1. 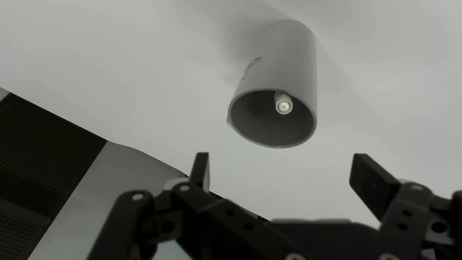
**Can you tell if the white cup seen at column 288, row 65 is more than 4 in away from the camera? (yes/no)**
yes

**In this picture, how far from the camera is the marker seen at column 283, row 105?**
~8.4 in

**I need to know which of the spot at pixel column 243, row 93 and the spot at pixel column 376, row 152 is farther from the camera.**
the spot at pixel column 376, row 152

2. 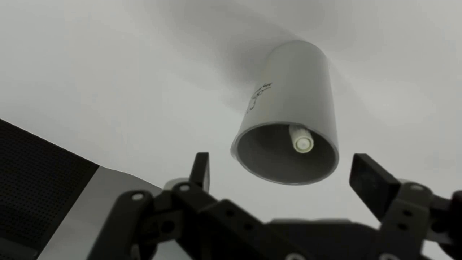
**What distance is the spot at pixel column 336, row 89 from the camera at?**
~12.2 in

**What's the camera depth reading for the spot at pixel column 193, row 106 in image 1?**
~18.2 in

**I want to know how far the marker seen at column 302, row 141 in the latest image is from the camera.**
~7.1 in

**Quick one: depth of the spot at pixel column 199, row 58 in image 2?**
~12.6 in

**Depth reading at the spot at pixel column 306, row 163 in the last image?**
~9.6 in

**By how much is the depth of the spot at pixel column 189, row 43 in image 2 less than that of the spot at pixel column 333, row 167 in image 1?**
7.8 in

